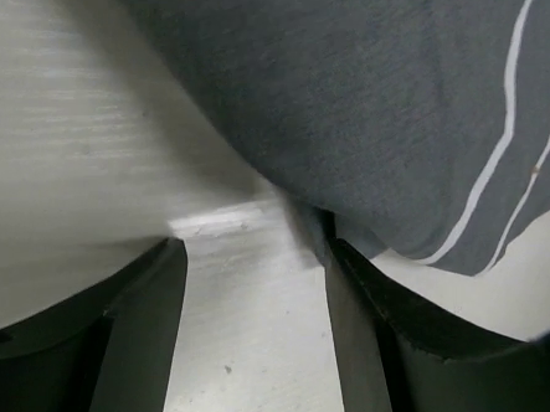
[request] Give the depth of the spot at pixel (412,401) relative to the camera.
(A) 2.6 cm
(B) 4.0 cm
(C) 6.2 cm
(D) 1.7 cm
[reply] C
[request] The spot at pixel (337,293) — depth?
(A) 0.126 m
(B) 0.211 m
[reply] A
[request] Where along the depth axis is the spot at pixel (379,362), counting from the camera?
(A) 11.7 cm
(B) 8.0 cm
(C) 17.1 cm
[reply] B
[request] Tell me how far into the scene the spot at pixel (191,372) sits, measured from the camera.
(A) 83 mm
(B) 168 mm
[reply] B
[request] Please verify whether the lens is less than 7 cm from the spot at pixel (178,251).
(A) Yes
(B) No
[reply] B
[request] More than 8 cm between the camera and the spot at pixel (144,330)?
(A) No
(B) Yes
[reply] B
